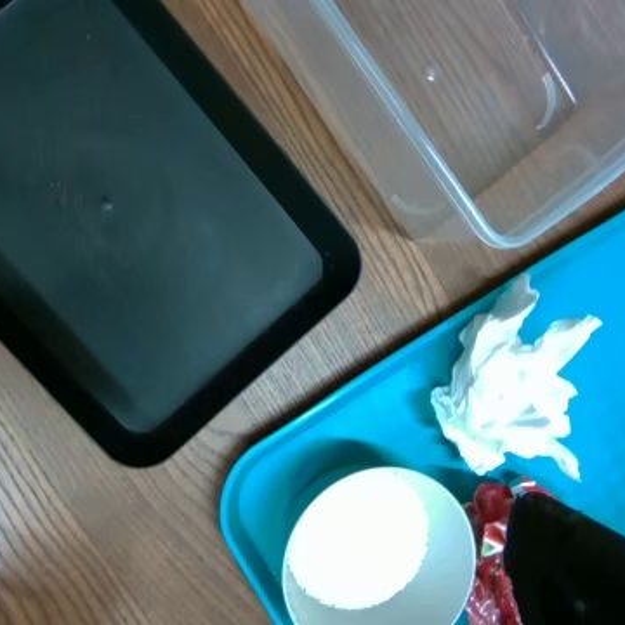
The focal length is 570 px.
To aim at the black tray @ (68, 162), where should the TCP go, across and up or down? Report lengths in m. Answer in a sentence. The lateral and vertical move bringing the gripper in line with the black tray is 0.105 m left and 0.005 m up.
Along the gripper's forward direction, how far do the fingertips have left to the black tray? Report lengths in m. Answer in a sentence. The axial distance from the jaws to the black tray is 0.275 m.
